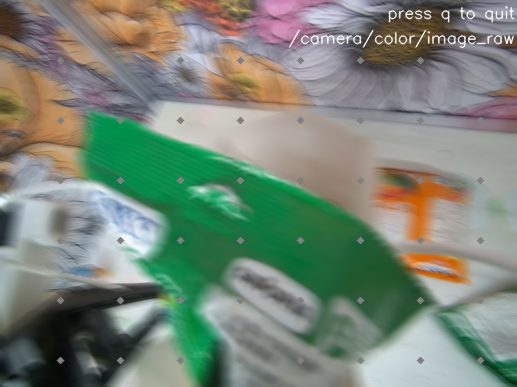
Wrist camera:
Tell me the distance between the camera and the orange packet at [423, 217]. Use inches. 12.8 inches
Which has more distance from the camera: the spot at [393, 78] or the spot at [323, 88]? The spot at [323, 88]
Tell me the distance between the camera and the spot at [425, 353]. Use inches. 11.9 inches
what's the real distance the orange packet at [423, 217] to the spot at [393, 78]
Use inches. 8.5 inches
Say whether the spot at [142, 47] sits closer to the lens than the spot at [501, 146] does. No
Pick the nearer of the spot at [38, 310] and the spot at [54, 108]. The spot at [38, 310]
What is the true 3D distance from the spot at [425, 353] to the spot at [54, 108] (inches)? 32.3 inches
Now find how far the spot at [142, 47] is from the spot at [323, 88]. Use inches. 16.7 inches
